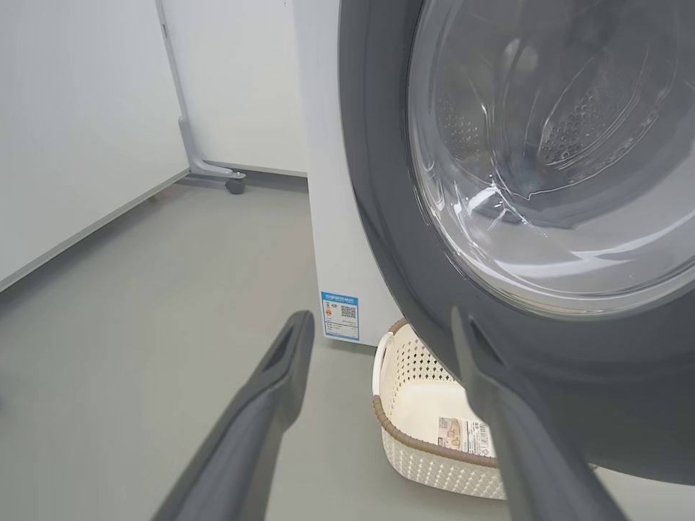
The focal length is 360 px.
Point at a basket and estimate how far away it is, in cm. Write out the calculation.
Pixel: (433, 467)
Endpoints: (377, 347), (470, 496)
Size in pixels = sqrt((470 - 377)**2 + (496 - 347)**2) = 176 px
Physical size ~ 20.3 cm
Depth = focal length * physical size / size in pixels = 360 * 20.3 / 176 = 41.5 cm
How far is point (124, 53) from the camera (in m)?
0.743
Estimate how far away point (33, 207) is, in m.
0.663
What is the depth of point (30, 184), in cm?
64.6
